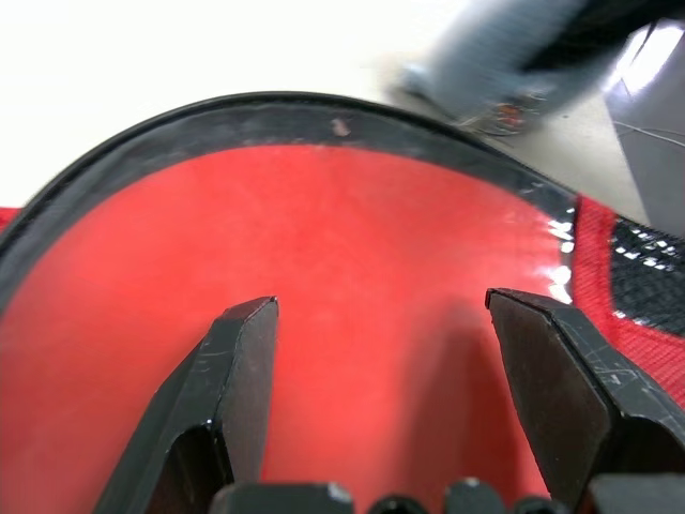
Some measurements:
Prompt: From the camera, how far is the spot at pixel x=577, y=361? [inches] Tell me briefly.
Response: 2.7 in from the camera.

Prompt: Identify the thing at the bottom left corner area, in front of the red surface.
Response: It is one of the gripper's dark, scuffed jaws.

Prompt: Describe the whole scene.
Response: A gripper's two dark jaws are held over a smooth red surface with a curved black border. Red fabric trim and shiny black mesh are at the right, and a pale surface lies behind, with a blurred grey object on it. A dark, shiny floor shows in the top right corner.

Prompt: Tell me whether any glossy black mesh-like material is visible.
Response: Yes, there is a patch of glossy black mesh-like material at the right edge.

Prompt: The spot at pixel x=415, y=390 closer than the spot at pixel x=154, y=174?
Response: Yes

